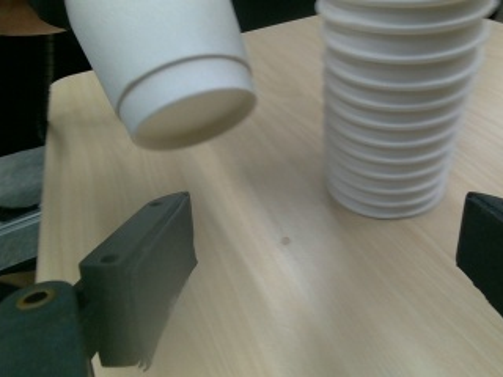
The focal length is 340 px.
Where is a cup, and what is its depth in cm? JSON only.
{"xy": [164, 47], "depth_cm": 12.7}
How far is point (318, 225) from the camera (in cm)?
23.1
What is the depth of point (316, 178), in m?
0.267
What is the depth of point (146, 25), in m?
0.126
